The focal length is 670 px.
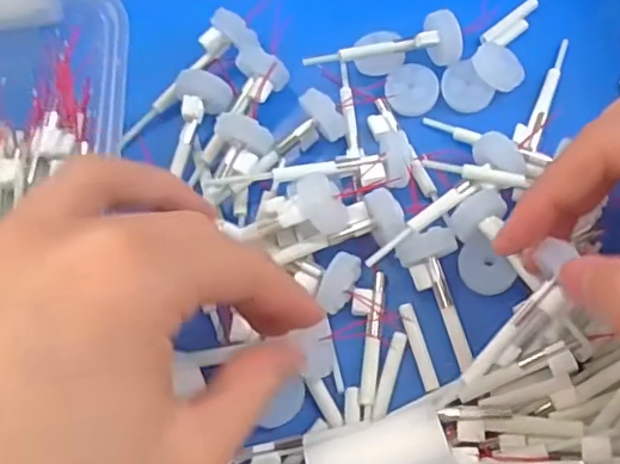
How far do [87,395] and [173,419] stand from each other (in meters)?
0.020

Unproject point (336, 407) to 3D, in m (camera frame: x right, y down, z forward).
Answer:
(0.009, 0.057, 0.222)

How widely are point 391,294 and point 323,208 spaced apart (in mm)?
40

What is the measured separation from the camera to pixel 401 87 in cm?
26.1

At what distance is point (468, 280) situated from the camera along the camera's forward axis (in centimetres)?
23.0

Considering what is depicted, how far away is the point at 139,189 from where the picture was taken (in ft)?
0.652

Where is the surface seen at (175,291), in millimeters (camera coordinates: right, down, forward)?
(-28, 13, 148)

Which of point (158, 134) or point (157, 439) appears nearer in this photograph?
point (157, 439)

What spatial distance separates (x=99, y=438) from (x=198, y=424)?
0.026 m

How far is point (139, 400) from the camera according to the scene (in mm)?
138

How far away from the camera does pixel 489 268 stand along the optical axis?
229 mm

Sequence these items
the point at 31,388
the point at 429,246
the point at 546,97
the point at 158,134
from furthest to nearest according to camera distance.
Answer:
1. the point at 158,134
2. the point at 546,97
3. the point at 429,246
4. the point at 31,388

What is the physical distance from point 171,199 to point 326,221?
4.9 centimetres

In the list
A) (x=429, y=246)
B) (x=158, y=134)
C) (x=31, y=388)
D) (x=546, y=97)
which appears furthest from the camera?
(x=158, y=134)

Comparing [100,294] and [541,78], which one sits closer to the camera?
[100,294]

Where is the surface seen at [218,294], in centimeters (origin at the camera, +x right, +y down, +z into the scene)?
(-2.0, 1.4, 16.0)

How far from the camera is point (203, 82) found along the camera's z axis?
26.2 centimetres

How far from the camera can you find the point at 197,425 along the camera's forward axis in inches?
5.97

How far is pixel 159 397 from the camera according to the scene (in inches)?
5.60

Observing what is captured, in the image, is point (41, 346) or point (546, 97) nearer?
point (41, 346)

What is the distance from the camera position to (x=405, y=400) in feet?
0.728

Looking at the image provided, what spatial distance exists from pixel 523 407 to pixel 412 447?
3.9 cm
